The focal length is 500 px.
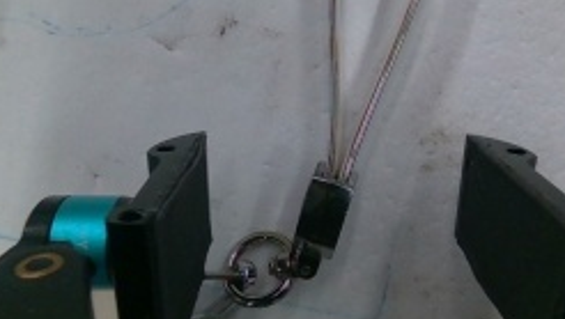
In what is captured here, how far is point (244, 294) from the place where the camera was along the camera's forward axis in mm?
113

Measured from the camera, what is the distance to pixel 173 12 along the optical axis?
0.117 meters

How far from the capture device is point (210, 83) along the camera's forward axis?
0.116 meters

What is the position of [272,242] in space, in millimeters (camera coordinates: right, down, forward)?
(-2, 19, 115)

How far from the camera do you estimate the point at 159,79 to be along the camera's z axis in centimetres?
11.8

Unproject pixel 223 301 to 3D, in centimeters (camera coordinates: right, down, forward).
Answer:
(-1.4, 3.3, 11.7)

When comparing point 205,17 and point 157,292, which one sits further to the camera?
point 205,17

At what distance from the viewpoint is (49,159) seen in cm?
12.2

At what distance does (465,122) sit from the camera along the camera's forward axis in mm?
110

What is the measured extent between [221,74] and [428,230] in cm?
5.9

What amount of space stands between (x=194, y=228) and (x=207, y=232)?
0.019 m

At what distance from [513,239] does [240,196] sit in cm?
6.0

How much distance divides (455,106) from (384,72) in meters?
0.017

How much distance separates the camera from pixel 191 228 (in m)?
0.086

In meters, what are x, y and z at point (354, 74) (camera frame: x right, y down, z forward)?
(0.016, -0.019, 0.112)

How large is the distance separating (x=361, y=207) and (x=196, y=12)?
59mm

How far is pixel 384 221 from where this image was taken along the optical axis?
11.3cm

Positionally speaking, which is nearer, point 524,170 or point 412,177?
point 524,170

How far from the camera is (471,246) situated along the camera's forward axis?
0.091m

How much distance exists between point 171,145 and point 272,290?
0.041 meters
